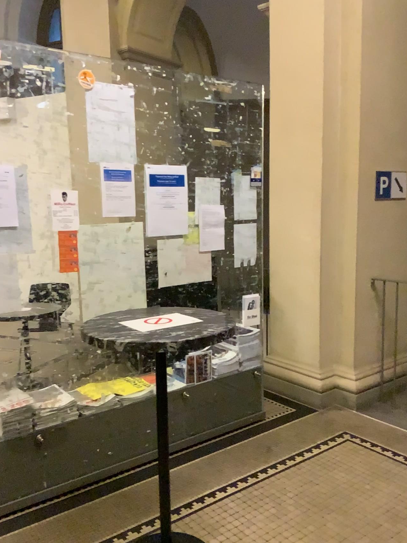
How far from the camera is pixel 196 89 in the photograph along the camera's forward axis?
315 centimetres

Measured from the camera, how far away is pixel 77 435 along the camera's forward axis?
2.88 metres

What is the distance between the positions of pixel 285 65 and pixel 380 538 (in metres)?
3.29

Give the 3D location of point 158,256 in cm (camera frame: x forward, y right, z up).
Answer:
(312, -28, 9)

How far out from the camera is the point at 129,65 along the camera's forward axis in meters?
2.86

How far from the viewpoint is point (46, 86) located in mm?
2577

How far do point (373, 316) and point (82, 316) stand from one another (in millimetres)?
2468

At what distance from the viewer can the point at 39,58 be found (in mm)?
2558

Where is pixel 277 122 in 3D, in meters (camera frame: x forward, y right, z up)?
(4.09, 0.60, 1.19)

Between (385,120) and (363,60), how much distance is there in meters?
0.50

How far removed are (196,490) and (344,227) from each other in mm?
2204

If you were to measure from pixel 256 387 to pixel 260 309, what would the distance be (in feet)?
2.57

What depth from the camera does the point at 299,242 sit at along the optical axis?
160 inches

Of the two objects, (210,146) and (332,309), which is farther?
(332,309)

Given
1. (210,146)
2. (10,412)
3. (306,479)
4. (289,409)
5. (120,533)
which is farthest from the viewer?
(289,409)

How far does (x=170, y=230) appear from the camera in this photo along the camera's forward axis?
124 inches

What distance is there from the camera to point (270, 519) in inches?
100

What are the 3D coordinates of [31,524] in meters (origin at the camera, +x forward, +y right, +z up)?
(2.54, -0.87, -1.28)

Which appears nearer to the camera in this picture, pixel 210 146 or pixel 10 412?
pixel 10 412

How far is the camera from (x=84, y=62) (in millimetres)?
2699

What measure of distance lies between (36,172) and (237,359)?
73.8 inches

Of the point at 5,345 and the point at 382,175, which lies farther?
the point at 382,175

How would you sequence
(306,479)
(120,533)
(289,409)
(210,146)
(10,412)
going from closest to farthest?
(120,533) → (10,412) → (306,479) → (210,146) → (289,409)
